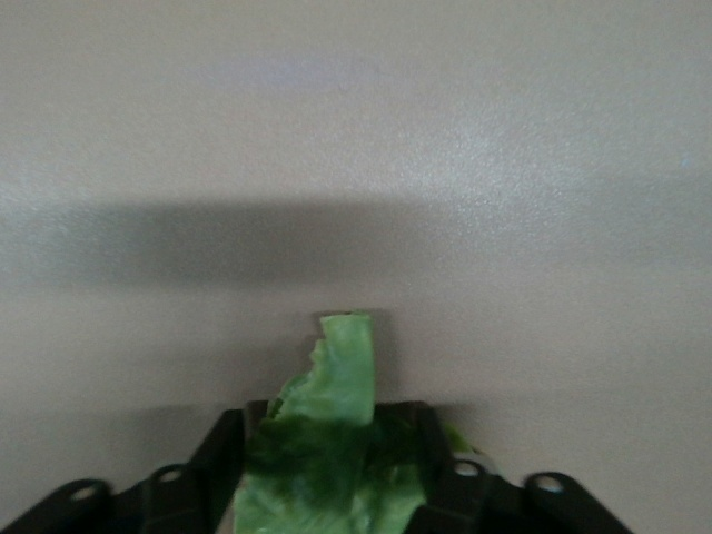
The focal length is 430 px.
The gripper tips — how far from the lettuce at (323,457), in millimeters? 34 millimeters
